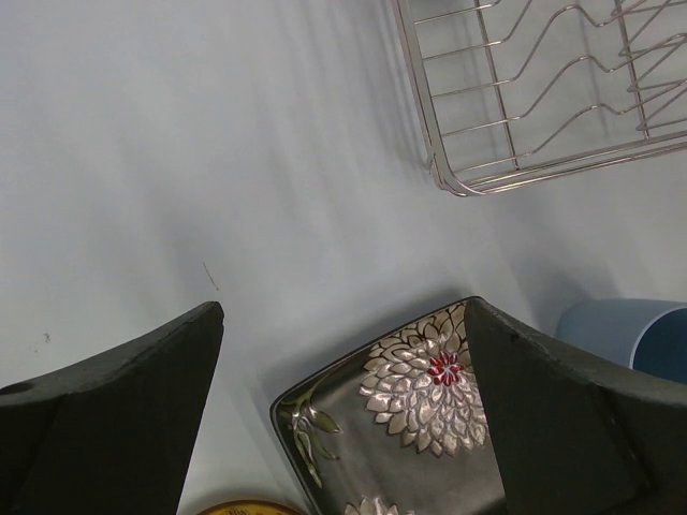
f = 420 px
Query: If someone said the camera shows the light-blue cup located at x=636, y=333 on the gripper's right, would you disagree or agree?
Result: Agree
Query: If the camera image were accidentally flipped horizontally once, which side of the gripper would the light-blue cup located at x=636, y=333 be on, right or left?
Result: Left
